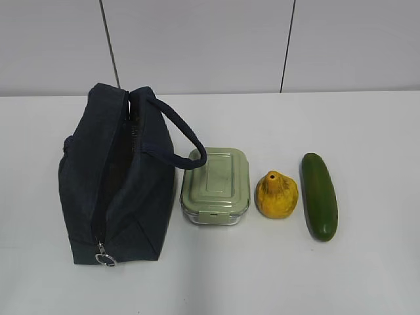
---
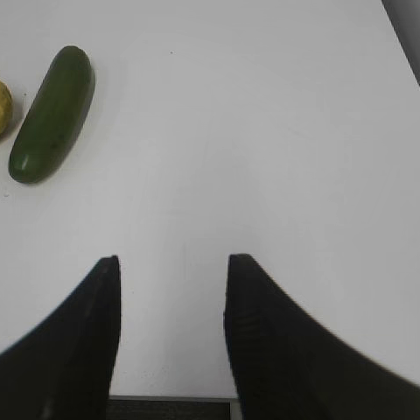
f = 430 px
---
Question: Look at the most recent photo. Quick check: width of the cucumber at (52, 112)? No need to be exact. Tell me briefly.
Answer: roughly 5 centimeters

